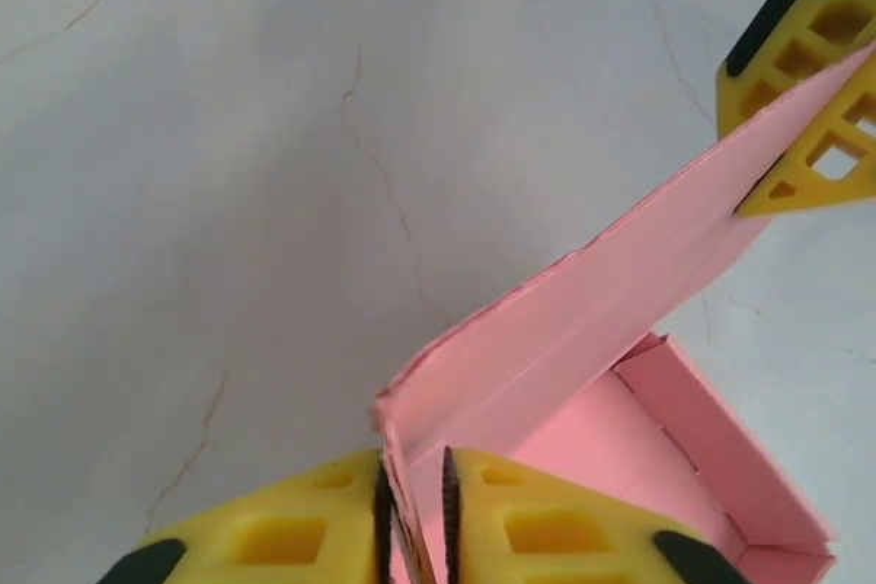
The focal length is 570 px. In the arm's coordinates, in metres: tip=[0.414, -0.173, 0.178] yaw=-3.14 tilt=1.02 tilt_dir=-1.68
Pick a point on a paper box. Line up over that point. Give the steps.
Paper box: pixel (486, 380)
Spot straight below the gripper: (351, 562)
Error right in the picture ~ 0.012 m
Error up in the picture ~ 0.017 m
Picture right, in the arm's axes = (cos(yaw), sin(yaw)) = (cos(-3.14), sin(-3.14)) = (-1.000, -0.002)
Picture up, in the arm's axes = (-sin(yaw), cos(yaw)) = (0.002, -1.000)
Move = error right * picture right + error up * picture up = 0.012 * (-1.000, -0.002) + 0.017 * (0.002, -1.000) = (-0.012, -0.017) m
Goal = tip + move = (0.414, -0.173) + (-0.012, -0.017) = (0.402, -0.190) m
Distance to move = sqrt((-0.012)**2 + (-0.017)**2) = 0.021 m
Lined up to begin with (within 0.02 m)? 0.021 >= 0.02, so no
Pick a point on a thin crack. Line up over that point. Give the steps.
Thin crack: pixel (217, 395)
Spot straight below the gripper: (351, 562)
Error right in the picture ~ -0.063 m
Error up in the picture ~ 0.065 m
Picture right, in the arm's axes = (cos(yaw), sin(yaw)) = (cos(-3.14), sin(-3.14)) = (-1.000, -0.002)
Picture up, in the arm's axes = (-sin(yaw), cos(yaw)) = (0.002, -1.000)
Move = error right * picture right + error up * picture up = -0.063 * (-1.000, -0.002) + 0.065 * (0.002, -1.000) = (0.063, -0.065) m
Goal = tip + move = (0.414, -0.173) + (0.063, -0.065) = (0.477, -0.238) m
Distance to move = sqrt(0.063**2 + (-0.065)**2) = 0.091 m
Lined up to begin with (within 0.02 m)? 0.091 >= 0.02, so no
